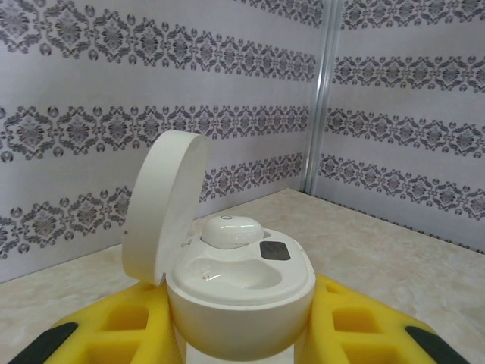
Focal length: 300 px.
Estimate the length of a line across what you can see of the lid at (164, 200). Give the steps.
Real size ~ 3.6 cm
Opposite edges: (141, 279), (184, 132)
Size in the image = sqrt((184 - 141)**2 + (279 - 132)**2) = 153 px
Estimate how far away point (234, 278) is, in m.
0.08
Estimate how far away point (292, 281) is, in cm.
7.1
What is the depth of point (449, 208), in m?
0.69
